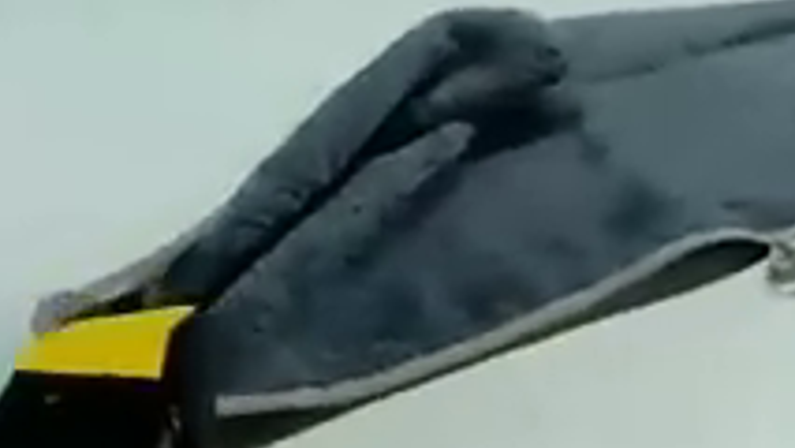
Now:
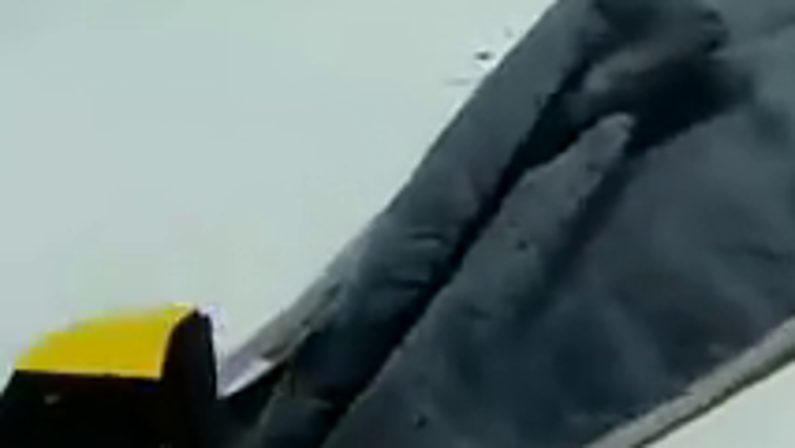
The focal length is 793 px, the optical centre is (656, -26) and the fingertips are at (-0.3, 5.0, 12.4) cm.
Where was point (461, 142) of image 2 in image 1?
[324, 125]
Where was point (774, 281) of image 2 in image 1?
[567, 267]
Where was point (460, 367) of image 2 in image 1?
[295, 295]
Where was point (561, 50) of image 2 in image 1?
[415, 63]
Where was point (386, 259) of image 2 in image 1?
[248, 205]
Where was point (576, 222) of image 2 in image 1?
[409, 201]
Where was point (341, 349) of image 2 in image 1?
[201, 268]
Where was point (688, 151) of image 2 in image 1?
[515, 162]
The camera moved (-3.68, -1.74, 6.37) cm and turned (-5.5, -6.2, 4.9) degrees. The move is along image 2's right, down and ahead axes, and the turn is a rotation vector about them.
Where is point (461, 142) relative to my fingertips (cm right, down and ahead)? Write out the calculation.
Same point in image 1: (324, 125)
Lens distortion: too large to triangulate
Depth ≈ 29.4 cm
Right of the camera ≈ -7.5 cm
Down from the camera ≈ 6.5 cm
From the fingertips = (right, down, depth) − fingertips = (-7.5, 6.5, 29.4) − (-0.3, 5.0, 12.4) = (-7.2, 1.5, 17.0) cm
Would the fingertips close on that exact spot? no
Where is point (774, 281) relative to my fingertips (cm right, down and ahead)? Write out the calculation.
Same point in image 1: (567, 267)
Lens distortion: too large to triangulate
Depth ≈ 27.5 cm
Right of the camera ≈ 4.3 cm
Down from the camera ≈ 11.3 cm
From the fingertips = (right, down, depth) − fingertips = (4.3, 11.3, 27.5) − (-0.3, 5.0, 12.4) = (4.6, 6.3, 15.1) cm
Would the fingertips close on that exact spot? no
